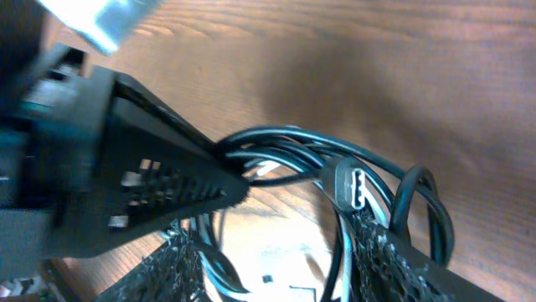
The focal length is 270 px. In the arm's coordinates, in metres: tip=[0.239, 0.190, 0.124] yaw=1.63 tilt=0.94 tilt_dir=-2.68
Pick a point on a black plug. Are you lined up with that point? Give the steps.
Black plug: pixel (352, 186)
Spot straight below the gripper: (350, 259)
Error right in the picture: about 0.030 m
Error up in the picture: about 0.021 m
Picture right, in the arm's axes = (cos(yaw), sin(yaw)) = (cos(1.63), sin(1.63)) = (-0.059, 0.998)
Picture up, in the arm's axes = (-sin(yaw), cos(yaw)) = (-0.998, -0.059)
Move = error right * picture right + error up * picture up = 0.030 * (-0.059, 0.998) + 0.021 * (-0.998, -0.059) = (-0.023, 0.029) m
New position = tip + move = (0.239, 0.190) + (-0.023, 0.029) = (0.216, 0.219) m
Length of the move = sqrt((-0.023)^2 + 0.029^2) = 0.037 m
Lined up (within 0.02 m)? 0.037 >= 0.02, so no
